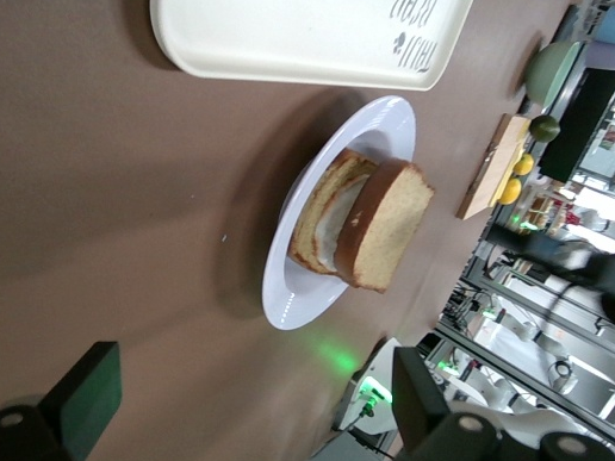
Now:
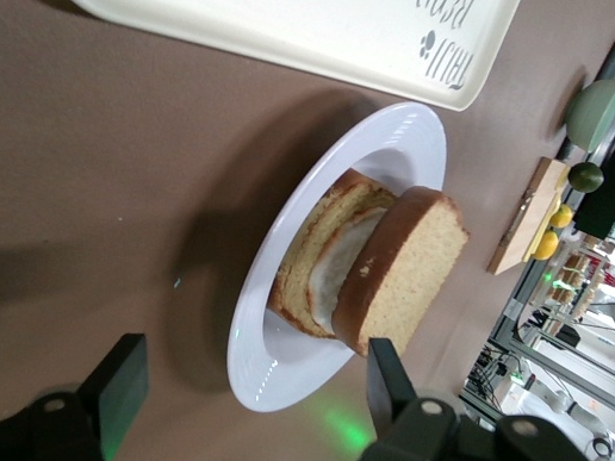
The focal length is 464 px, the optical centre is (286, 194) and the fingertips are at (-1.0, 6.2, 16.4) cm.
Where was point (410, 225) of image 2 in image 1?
[386, 187]
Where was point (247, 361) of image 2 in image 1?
[273, 294]
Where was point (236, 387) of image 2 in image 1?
[268, 312]
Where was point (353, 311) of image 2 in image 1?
[348, 251]
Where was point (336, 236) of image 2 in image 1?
[334, 198]
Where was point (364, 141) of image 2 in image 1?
[353, 129]
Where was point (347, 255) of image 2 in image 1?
[342, 211]
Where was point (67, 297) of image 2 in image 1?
[159, 251]
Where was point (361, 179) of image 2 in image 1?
[352, 154]
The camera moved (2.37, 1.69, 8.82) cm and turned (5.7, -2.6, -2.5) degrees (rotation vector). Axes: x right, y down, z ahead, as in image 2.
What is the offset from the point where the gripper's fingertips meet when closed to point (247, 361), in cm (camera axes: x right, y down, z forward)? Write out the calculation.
Match in image 1: (273, 294)
Lens distortion: small
Without the rotation = (273, 294) rotated by (-5.7, 2.6, 2.5) degrees = (289, 343)
Shift in x = 289 - 247 = 42 px
Pixels from centre = 289 - 286 = 3 px
Depth = (focal length * move right - pixels from centre * move ahead) / shift = (464 * 2.37 - 3 * 8.82) / 42 = (1099.68 - 26.46) / 42 = 1073.22 / 42 = 25.6 cm
Right of the camera = (x - centre x) * depth / focal length = (247 - 286) * 25.6 / 464 = -2.2 cm
Down from the camera = (y - centre y) * depth / focal length = (361 - 194) * 25.6 / 464 = 9.2 cm
Offset = (right, down, depth) - fingertips = (-2.2, 9.2, 25.6) - (-1.0, 6.2, 16.4) = (-1.2, 3.0, 9.2) cm
If I closed now, would that point be between the fingertips? no
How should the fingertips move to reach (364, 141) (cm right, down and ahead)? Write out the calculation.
Match in image 1: (353, 129)
Lens distortion: small
Without the rotation = (353, 129) rotated by (-5.7, 2.6, 2.5) degrees = (376, 179)
Shift in y = 179 - 141 = 38 px
Pixels from centre = 179 - 194 = -15 px
Depth = (focal length * move down - pixels from centre * move ahead) / shift = (464 * 1.69 - (-15) * 8.82) / 38 = (784.16 - (-132.3)) / 38 = 916.46 / 38 = 24.1 cm
Right of the camera = (x - centre x) * depth / focal length = (364 - 286) * 24.1 / 464 = 4.1 cm
Down from the camera = (y - centre y) * depth / focal length = (141 - 194) * 24.1 / 464 = -2.8 cm
Offset = (right, down, depth) - fingertips = (4.1, -2.8, 24.1) - (-1.0, 6.2, 16.4) = (5.1, -9.0, 7.7) cm
If I closed now, would that point be between the fingertips? no
